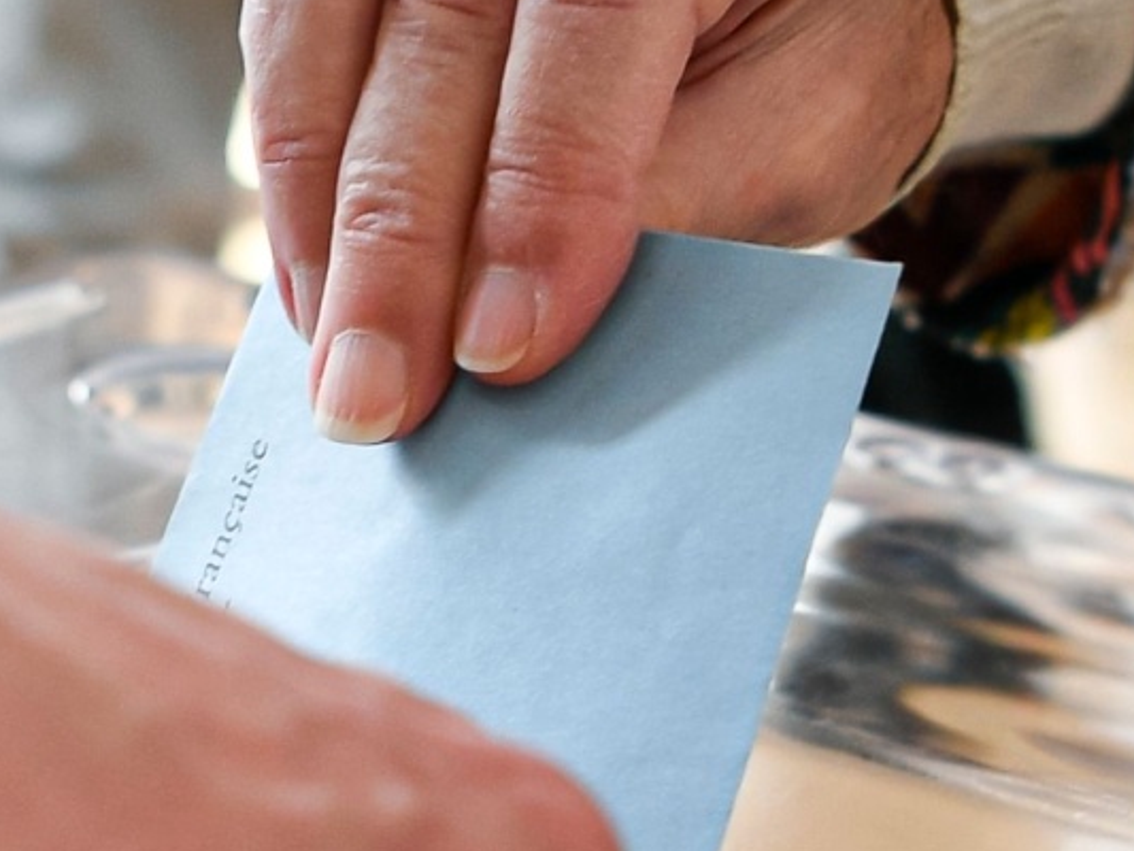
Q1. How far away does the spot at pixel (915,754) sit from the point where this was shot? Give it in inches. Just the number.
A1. 24.6

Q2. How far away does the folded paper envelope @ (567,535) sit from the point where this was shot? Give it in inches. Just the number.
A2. 21.2

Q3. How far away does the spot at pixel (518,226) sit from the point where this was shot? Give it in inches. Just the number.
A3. 22.0

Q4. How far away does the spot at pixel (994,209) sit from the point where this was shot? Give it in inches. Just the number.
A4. 28.1

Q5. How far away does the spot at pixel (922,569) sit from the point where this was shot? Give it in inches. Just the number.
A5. 26.6

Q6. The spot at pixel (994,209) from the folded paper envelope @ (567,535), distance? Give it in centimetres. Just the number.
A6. 18.9

